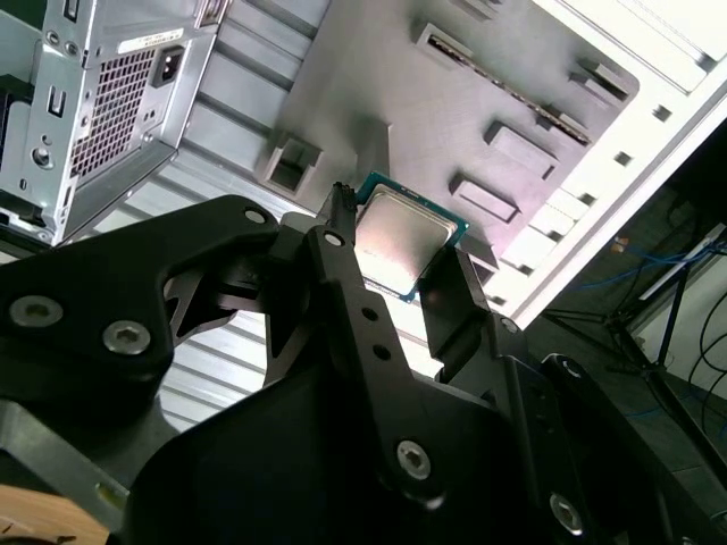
> What's the distance to the surface at (x=524, y=360) from the camera position? Roughly is fine. Answer in a sentence.
The distance from the camera to the surface at (x=524, y=360) comes out to 11 cm.
> distance from the surface at (x=524, y=360) to the cpu at (x=404, y=232)? Roughly is fine. Answer in a sentence.
A string stretched from the surface at (x=524, y=360) to the cpu at (x=404, y=232) would measure 6 cm.
> Camera-to-cpu at (x=404, y=232) range? Roughly is fine. Answer in a sentence.
From the lens, the cpu at (x=404, y=232) is about 16 cm away.
> how far away is the surface at (x=140, y=375) from the camera in this shot
Roughly is fine. Answer in a sentence.
The distance from the camera to the surface at (x=140, y=375) is 6 cm.
> is the surface at (x=599, y=231) further away than 20 cm from cam
yep
